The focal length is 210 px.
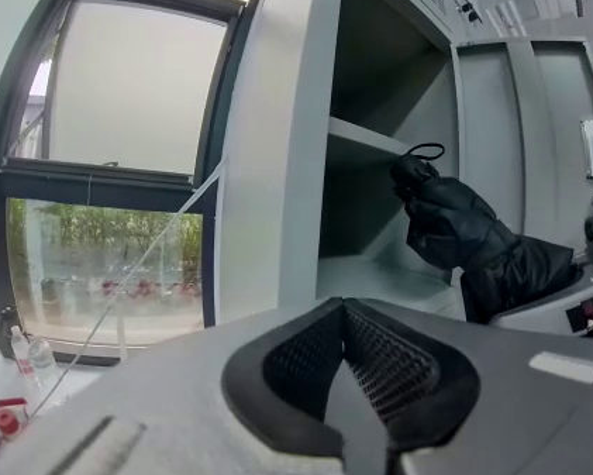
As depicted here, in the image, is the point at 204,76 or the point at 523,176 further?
the point at 204,76

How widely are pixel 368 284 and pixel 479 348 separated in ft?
0.86

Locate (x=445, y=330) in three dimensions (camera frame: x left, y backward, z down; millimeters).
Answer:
(-51, -63, 36)

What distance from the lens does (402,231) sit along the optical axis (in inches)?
14.99

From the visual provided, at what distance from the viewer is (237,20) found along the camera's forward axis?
2.106ft

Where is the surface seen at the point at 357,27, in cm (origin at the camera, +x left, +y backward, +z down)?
(-8.6, -24.1, -35.1)

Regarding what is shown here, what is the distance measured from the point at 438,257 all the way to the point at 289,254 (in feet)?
0.44

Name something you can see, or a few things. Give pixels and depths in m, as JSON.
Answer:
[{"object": "umbrella", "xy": [469, 236], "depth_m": 0.141}]

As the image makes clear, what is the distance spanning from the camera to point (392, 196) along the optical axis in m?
0.40

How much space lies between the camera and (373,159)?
34.1cm

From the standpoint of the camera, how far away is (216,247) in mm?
763

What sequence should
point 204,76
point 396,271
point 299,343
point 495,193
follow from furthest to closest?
point 204,76 > point 396,271 > point 495,193 > point 299,343

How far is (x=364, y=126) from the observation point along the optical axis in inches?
18.09

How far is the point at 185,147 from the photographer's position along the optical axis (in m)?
0.75

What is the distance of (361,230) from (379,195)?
0.10 m

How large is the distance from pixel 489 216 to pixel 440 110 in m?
0.26

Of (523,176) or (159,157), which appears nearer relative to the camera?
(523,176)

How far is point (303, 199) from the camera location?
148 mm
